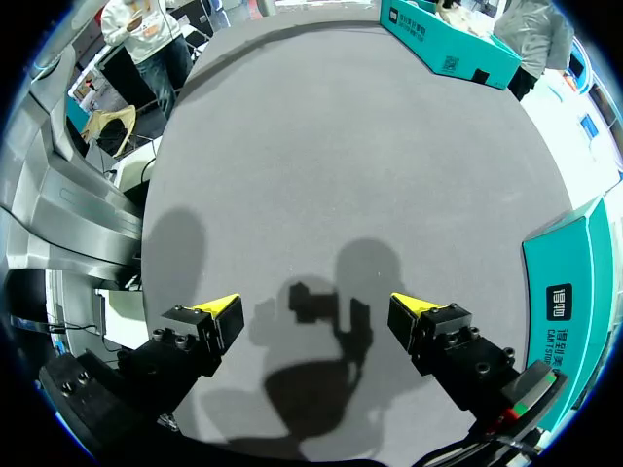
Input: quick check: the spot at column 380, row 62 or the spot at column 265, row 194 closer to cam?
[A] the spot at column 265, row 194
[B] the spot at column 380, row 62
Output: A
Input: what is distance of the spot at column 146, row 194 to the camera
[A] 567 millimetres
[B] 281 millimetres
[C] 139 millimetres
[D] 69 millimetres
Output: A
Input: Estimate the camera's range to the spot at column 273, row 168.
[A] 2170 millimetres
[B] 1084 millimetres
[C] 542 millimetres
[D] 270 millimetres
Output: D
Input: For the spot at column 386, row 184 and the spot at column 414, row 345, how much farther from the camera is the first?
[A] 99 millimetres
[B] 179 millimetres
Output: B
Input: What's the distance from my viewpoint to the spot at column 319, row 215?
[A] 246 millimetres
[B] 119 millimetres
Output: A
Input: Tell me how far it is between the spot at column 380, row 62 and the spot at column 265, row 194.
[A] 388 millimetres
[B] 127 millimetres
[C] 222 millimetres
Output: A
